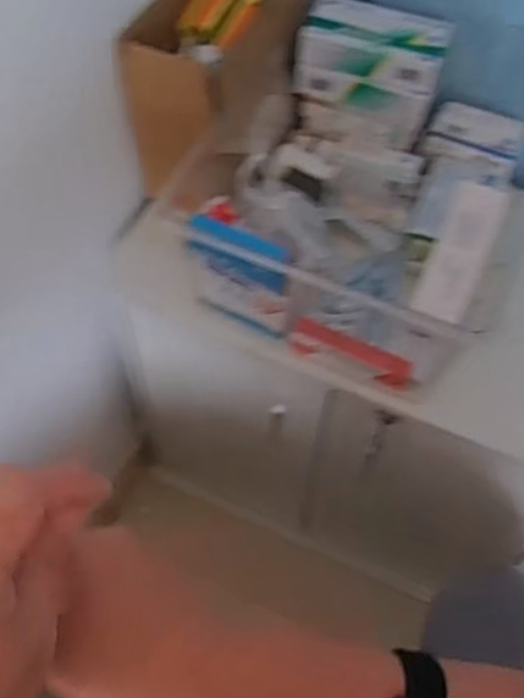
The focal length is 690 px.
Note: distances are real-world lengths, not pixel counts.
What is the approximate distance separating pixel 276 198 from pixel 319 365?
17.0 centimetres

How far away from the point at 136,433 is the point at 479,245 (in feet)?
2.10

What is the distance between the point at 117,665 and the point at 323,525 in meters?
0.75

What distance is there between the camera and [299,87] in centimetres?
75.7

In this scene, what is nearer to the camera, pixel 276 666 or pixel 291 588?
pixel 276 666

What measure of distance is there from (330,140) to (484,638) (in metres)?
0.57

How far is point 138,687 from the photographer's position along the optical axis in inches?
12.25

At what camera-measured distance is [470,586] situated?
718mm

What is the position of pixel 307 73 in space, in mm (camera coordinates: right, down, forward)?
(47, -289, 743)

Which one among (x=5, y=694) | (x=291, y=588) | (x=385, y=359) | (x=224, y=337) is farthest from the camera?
(x=291, y=588)

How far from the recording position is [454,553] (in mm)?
734

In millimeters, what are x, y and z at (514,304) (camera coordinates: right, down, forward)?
(312, -54, 862)

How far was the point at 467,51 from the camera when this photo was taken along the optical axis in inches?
29.41

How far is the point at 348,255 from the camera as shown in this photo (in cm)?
75.3

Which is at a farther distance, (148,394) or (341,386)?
(148,394)

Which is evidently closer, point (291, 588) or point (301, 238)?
point (301, 238)

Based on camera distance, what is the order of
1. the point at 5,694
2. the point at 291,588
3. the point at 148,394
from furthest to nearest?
the point at 291,588, the point at 148,394, the point at 5,694

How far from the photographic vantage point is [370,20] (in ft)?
2.38

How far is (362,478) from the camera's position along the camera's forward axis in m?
0.85

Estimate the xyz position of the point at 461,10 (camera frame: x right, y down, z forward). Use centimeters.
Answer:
(20.1, -34.2, 72.0)

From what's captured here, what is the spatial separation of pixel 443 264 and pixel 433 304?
37mm

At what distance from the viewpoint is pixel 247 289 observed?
670 mm

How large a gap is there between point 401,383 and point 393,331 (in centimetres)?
5.7
